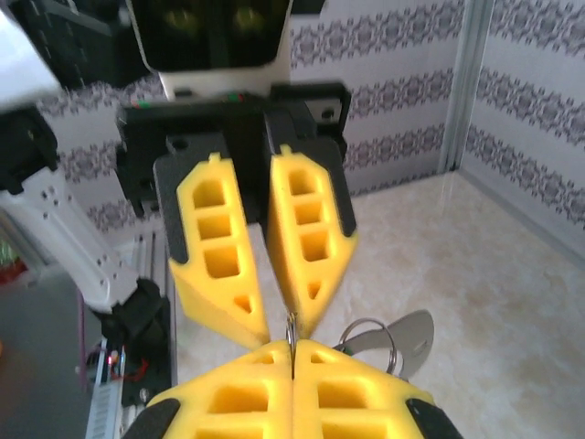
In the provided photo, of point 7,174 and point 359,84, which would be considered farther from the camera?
point 359,84

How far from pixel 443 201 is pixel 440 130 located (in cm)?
20.5

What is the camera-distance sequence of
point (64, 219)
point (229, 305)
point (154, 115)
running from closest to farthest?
point (229, 305), point (154, 115), point (64, 219)

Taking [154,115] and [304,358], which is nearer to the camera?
[304,358]

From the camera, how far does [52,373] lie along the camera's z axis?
58.1 cm

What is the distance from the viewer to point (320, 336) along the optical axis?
22.99 inches

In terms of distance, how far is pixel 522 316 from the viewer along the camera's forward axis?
1.862 feet

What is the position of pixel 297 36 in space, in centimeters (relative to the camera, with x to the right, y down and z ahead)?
(0.9, -35.4, 67.7)

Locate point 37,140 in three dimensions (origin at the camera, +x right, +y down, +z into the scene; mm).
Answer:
(-271, -88, 379)

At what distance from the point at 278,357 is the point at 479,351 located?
555 millimetres

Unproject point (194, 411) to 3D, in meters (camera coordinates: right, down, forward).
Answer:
(-0.017, 0.032, 0.060)

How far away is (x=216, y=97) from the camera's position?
0.152m

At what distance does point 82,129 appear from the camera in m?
0.672

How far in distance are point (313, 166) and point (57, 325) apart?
71.9 centimetres

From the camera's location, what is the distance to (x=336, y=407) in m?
0.072

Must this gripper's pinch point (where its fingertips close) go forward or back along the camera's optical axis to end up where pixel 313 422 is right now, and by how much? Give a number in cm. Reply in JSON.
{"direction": "back", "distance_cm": 3.6}

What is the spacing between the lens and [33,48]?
0.219 metres

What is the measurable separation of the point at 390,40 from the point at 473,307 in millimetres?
541

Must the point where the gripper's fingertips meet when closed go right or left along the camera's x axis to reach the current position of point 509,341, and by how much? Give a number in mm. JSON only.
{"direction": "right", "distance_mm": 327}

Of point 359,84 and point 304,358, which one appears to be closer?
point 304,358

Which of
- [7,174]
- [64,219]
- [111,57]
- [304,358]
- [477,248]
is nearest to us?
[304,358]

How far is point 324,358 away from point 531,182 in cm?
82.2

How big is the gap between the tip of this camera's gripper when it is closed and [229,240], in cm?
4.3

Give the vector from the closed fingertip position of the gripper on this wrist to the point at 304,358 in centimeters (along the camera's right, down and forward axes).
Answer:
(0.2, -0.5, -1.4)

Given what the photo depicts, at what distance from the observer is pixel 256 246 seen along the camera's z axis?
763mm

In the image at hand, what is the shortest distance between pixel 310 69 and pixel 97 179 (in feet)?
1.603

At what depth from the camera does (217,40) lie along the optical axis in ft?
0.387
